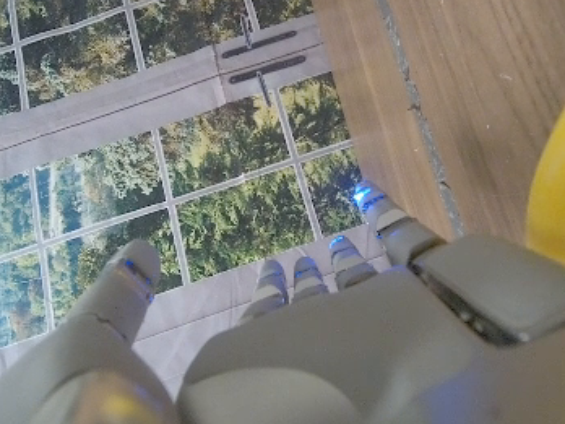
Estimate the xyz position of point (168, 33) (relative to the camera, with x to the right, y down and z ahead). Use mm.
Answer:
(-188, -271, 601)

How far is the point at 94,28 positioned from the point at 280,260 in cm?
47.6

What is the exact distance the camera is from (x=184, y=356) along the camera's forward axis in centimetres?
49.9

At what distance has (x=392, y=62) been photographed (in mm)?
302

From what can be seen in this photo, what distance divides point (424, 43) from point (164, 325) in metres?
0.449

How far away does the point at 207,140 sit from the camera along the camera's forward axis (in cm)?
56.1

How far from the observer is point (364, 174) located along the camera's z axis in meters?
0.510

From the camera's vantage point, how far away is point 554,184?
0.110m

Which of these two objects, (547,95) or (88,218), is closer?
(547,95)

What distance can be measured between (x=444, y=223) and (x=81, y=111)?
0.563m

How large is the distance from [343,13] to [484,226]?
0.295 m

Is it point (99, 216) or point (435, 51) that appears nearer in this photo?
point (435, 51)

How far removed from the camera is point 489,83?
0.591ft

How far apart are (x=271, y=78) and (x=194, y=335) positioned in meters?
0.369

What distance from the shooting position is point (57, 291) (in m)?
0.529

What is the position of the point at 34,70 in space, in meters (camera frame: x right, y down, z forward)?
(-0.408, -0.215, 0.610)

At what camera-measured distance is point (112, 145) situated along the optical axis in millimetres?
570

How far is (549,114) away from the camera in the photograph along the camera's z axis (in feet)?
0.480

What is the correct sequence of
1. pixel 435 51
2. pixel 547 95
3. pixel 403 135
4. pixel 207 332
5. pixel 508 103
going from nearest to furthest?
pixel 547 95 → pixel 508 103 → pixel 435 51 → pixel 403 135 → pixel 207 332

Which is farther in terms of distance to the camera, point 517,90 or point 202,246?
point 202,246

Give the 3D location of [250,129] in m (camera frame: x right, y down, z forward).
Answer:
(-0.048, -0.117, 0.558)

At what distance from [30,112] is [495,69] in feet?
2.182

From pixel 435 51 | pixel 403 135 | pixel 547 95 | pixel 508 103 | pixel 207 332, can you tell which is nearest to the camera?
pixel 547 95
